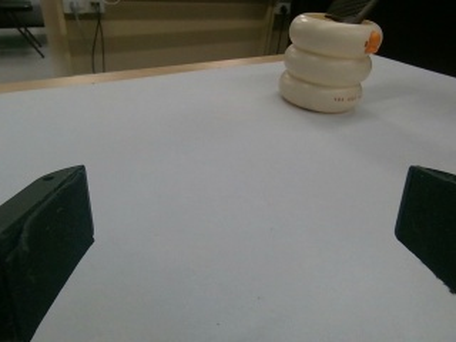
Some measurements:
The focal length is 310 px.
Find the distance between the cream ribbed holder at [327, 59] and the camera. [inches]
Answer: around 13.4 inches
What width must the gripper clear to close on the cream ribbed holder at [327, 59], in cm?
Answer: around 9.7 centimetres
